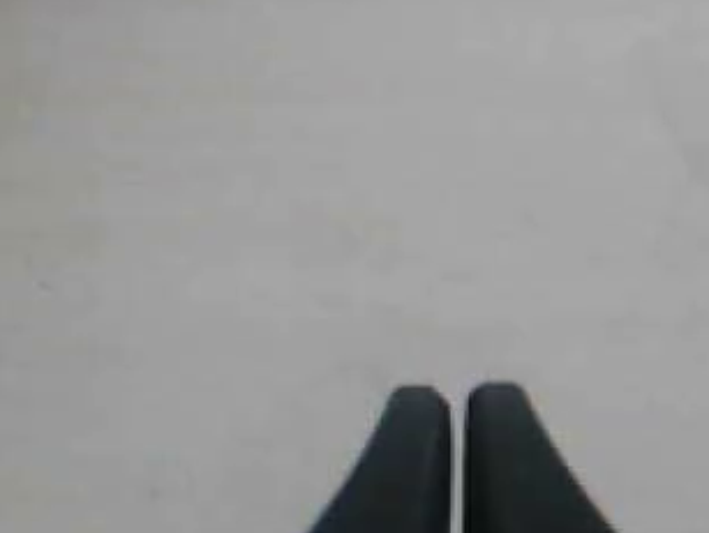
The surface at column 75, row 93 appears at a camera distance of 46.5 centimetres.
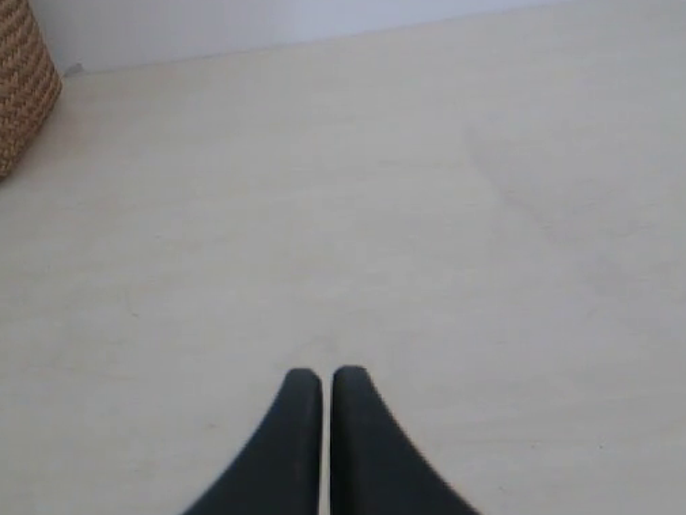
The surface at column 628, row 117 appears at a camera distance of 47.3 centimetres.
